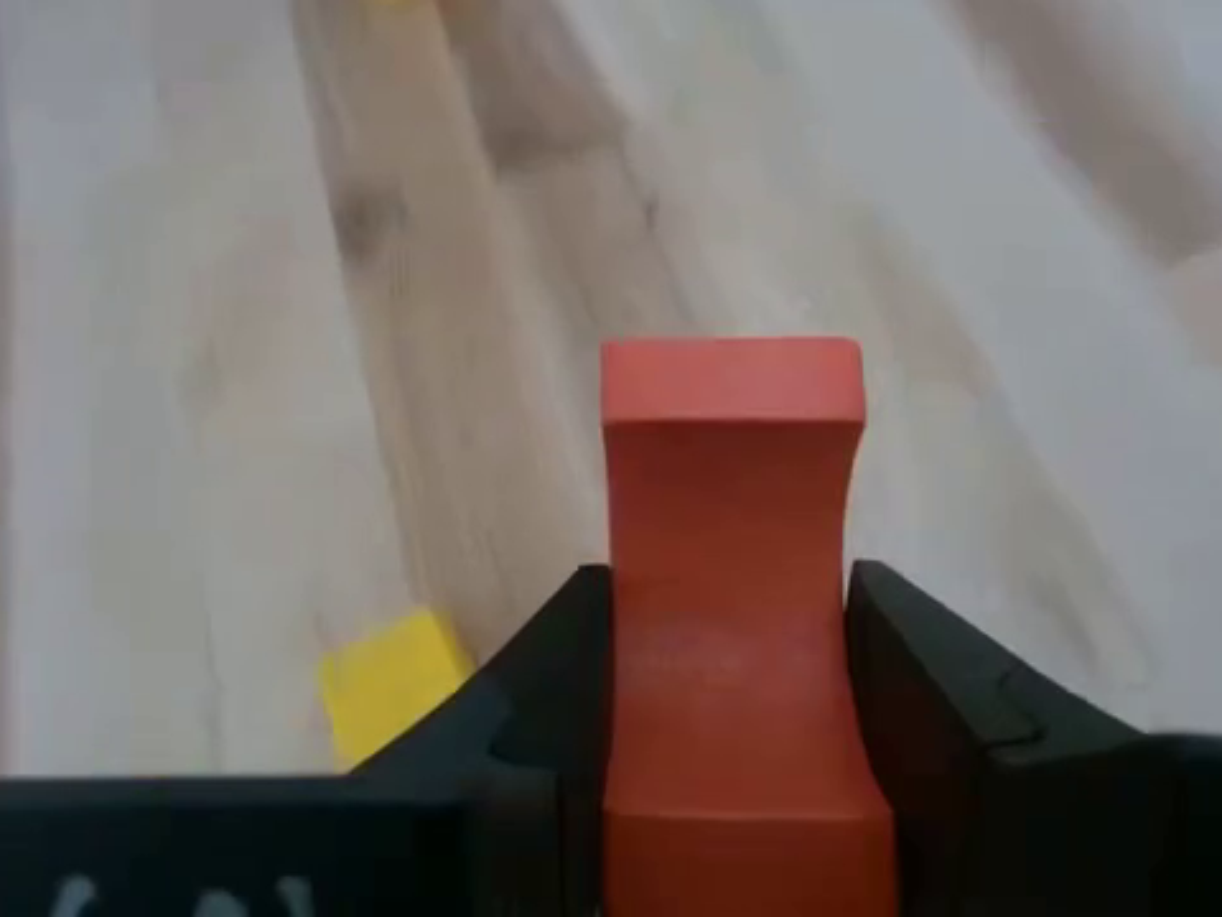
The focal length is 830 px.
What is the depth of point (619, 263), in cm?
20.0
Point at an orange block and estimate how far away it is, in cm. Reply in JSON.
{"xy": [747, 824], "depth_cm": 7.9}
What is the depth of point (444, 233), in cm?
20.9
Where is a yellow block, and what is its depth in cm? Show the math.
Position in the image: (395, 673)
Endpoints: (328, 717), (459, 643)
Apparent size = √((459 - 328)² + (717 - 643)²) = 150 px
Real size ≈ 2.6 cm
Distance = focal length · real size / apparent size = 830 · 2.6 / 150 = 14.4 cm
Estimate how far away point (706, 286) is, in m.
0.195
